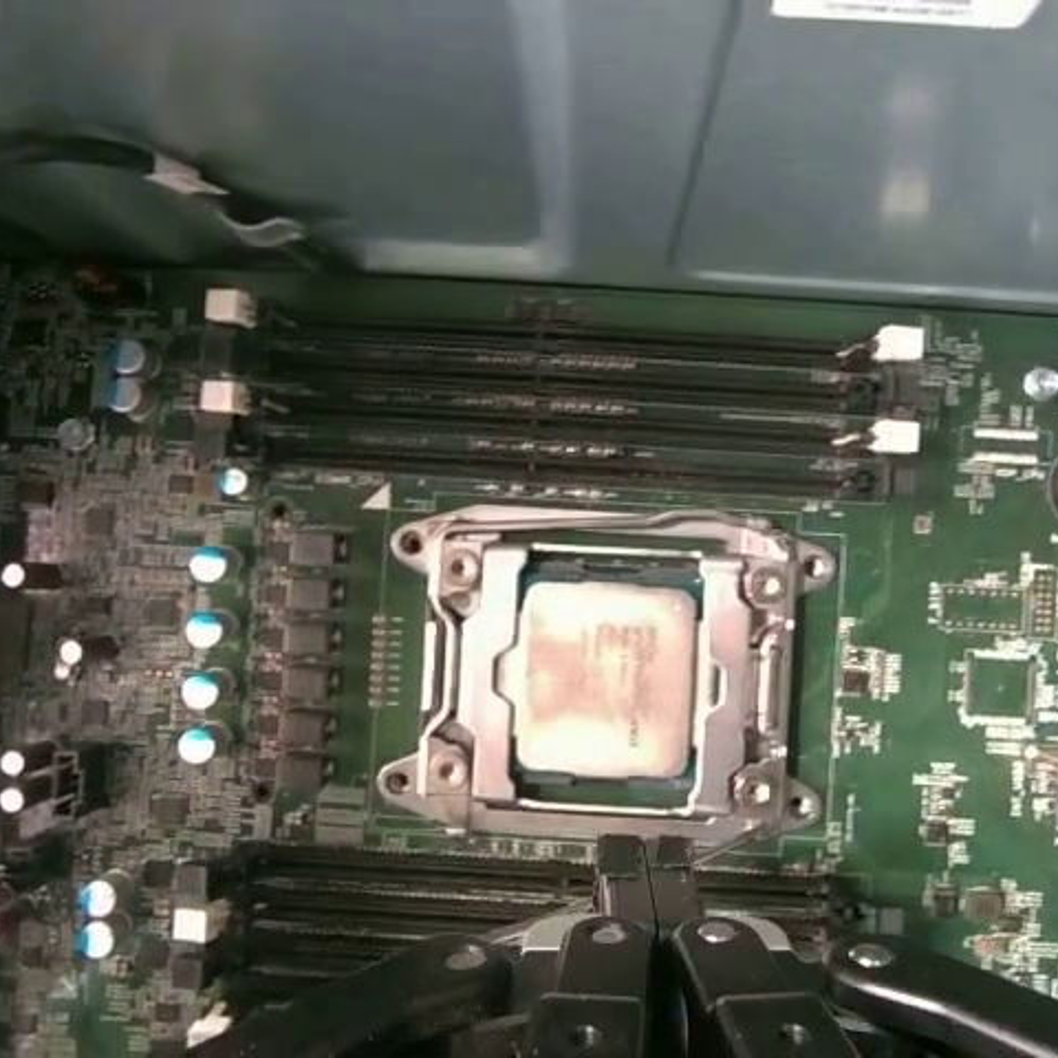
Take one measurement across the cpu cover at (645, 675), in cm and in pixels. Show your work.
Actual size ≈ 8.3 cm
Edge pixels: (424, 660), (789, 686)
Size in pixels = √((789 - 424)² + (686 - 660)²) = 366 px
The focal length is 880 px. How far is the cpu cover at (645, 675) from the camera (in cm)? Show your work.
Distance from the camera = focal length × actual size / size in pixels = 880 × 8.3 / 366 = 20.0 cm
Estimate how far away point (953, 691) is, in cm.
20.4
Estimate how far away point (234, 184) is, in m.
0.171
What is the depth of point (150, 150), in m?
0.158
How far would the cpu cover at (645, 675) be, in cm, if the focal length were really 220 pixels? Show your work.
Distance from the camera = focal length × actual size / size in pixels = 220 × 8.3 / 366 = 5.0 cm
